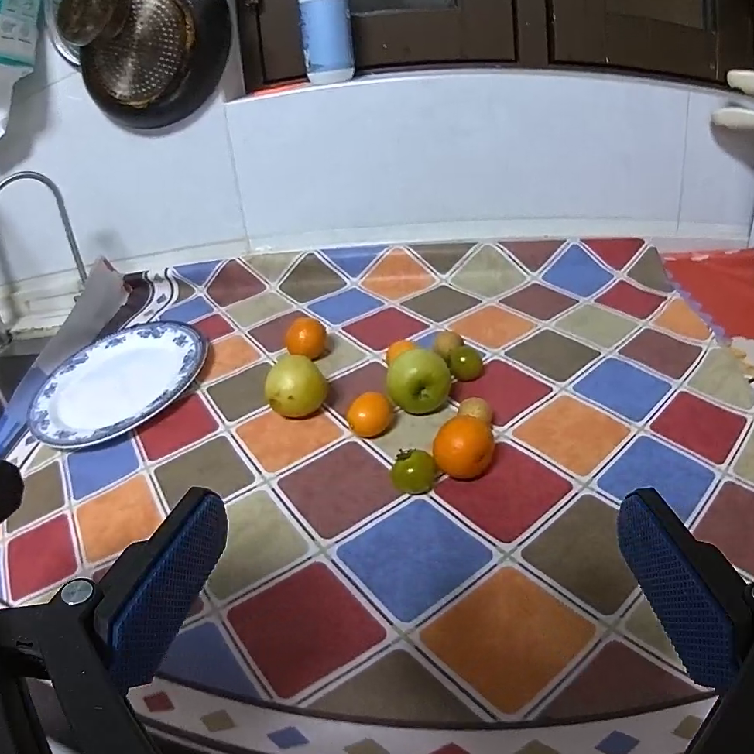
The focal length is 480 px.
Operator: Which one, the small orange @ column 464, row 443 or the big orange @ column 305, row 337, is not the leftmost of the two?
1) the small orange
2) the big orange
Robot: 1) the small orange
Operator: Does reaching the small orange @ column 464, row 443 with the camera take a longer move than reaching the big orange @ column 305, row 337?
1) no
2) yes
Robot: 1) no
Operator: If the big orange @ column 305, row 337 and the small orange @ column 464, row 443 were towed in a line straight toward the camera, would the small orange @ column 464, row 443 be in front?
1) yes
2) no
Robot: 1) yes
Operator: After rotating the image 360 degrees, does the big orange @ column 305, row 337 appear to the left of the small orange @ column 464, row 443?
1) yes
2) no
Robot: 1) yes
